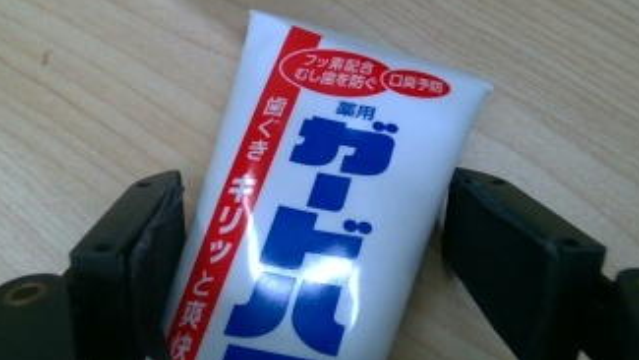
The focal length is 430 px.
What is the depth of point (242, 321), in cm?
8.6
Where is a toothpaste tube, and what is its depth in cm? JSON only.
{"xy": [348, 119], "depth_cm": 9.4}
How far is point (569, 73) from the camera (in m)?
0.116
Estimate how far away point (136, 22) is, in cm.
11.7
